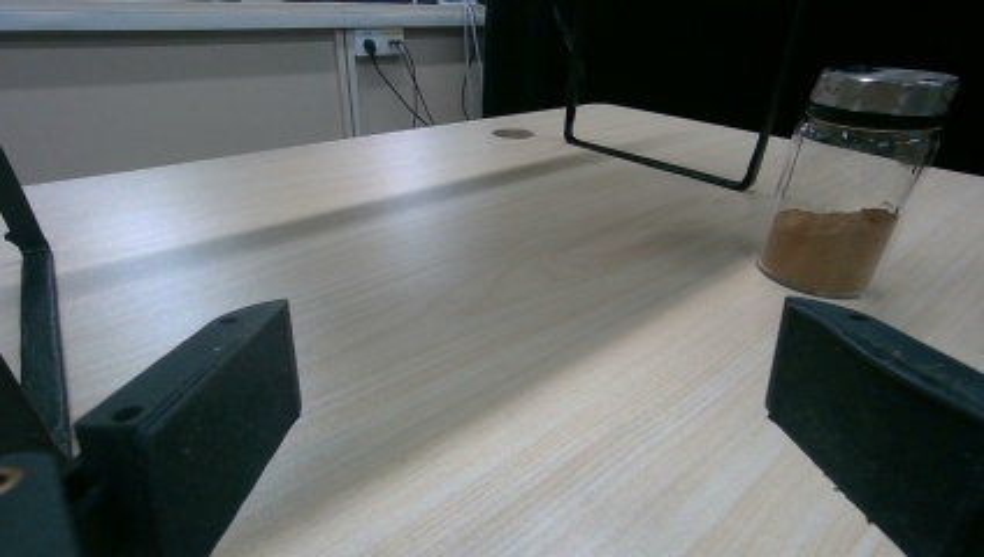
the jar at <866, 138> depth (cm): 23
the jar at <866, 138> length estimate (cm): 11
